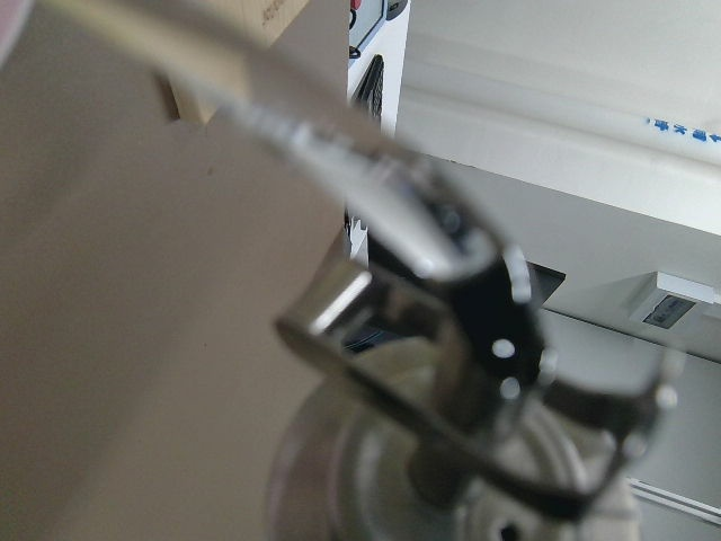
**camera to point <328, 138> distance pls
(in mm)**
187

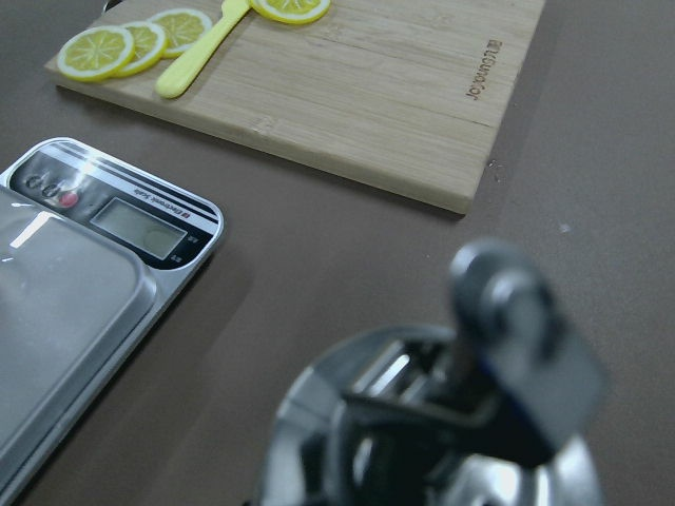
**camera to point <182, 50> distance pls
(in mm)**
360

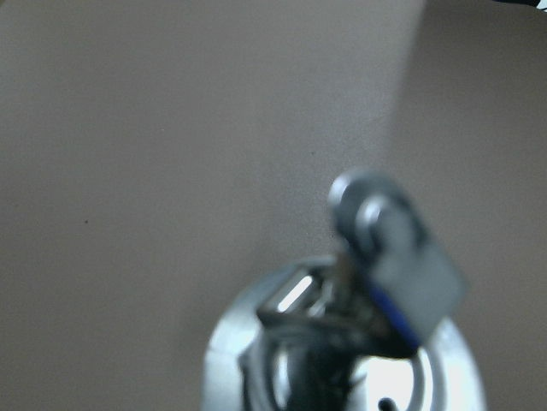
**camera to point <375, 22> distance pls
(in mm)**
375

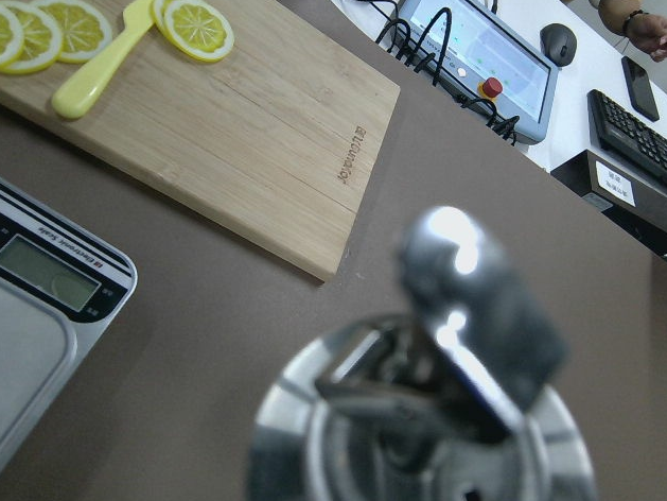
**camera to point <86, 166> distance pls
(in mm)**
338

